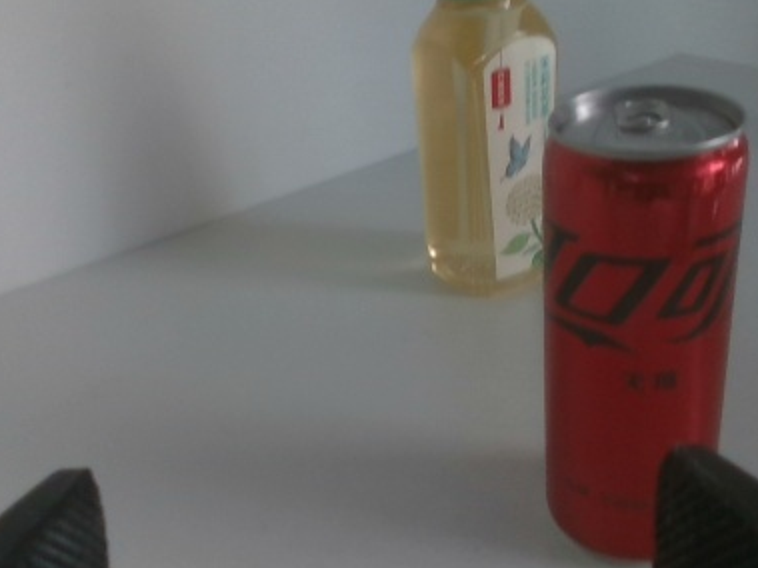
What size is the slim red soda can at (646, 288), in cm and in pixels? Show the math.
Real size ≈ 15.5 cm
Endpoints: (646, 89), (646, 557)
Size in the image = 557 − 89 = 468 px
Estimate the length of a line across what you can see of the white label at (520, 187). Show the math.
Real size ≈ 12.3 cm
Endpoints: (520, 41), (520, 271)
Size in the image = 271 − 41 = 230 px
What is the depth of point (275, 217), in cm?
61.5
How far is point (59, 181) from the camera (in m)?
0.552
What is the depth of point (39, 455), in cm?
40.7
